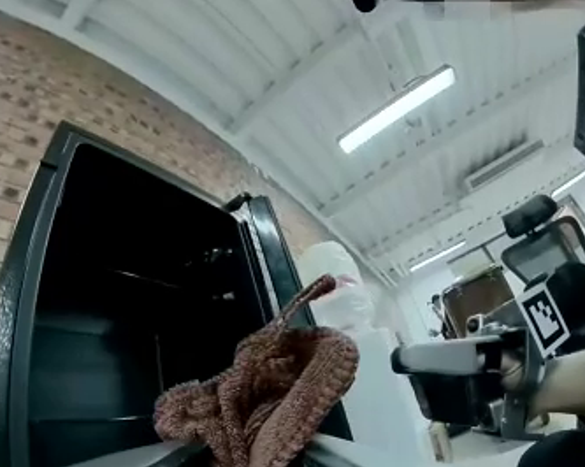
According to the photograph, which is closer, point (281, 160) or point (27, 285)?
point (27, 285)

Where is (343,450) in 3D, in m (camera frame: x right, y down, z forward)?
(0.020, 0.071, 0.070)

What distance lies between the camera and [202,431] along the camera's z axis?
0.082 m

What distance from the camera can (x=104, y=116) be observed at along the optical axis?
927 millimetres

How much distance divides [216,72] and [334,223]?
239.2 cm

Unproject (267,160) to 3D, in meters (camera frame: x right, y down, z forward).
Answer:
(-0.232, -0.729, 2.669)

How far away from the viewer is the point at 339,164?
304.4cm

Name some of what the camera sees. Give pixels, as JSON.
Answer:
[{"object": "cloth", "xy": [276, 399]}]

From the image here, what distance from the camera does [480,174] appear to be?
11.909 ft

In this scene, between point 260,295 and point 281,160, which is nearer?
point 260,295

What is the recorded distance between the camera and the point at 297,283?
16.81 inches

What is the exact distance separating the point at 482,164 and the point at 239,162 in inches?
144.11

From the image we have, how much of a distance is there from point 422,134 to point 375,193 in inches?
36.94

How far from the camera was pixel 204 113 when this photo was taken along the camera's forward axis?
2098 mm

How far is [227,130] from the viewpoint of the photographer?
86.67 inches

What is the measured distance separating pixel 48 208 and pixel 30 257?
0.209ft

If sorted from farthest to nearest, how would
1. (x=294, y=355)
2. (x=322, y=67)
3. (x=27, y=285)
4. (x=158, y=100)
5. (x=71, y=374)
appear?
(x=322, y=67) → (x=158, y=100) → (x=71, y=374) → (x=27, y=285) → (x=294, y=355)

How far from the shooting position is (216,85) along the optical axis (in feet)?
6.597
